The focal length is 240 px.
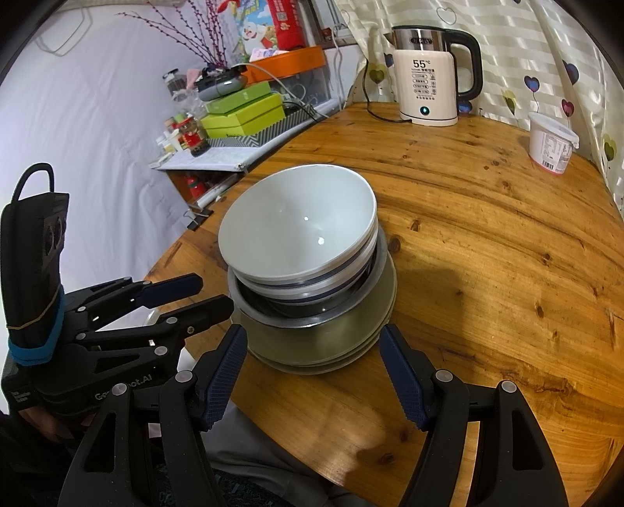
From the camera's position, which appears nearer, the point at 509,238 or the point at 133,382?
the point at 133,382

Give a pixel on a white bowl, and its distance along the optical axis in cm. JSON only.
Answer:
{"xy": [296, 226], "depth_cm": 20.8}

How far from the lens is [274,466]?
0.748 feet

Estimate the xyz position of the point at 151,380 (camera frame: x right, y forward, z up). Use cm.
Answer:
(-7.6, 8.5, -5.4)

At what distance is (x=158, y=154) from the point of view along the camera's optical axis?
860 mm

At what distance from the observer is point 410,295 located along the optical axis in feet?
0.67

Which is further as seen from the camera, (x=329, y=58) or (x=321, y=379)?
(x=329, y=58)

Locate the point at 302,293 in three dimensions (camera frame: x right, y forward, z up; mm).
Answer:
(-5, 137, -17)

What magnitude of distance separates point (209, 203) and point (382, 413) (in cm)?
105.9

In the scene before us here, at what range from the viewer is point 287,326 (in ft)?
0.49

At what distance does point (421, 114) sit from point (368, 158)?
207 mm

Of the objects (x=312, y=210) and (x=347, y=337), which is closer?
(x=347, y=337)

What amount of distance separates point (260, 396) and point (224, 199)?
0.34 meters

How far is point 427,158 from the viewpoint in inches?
13.01

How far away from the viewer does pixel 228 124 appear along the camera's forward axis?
53.8 cm

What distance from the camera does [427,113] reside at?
0.39 meters

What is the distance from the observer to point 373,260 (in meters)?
0.16

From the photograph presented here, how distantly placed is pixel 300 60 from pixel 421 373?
0.78m
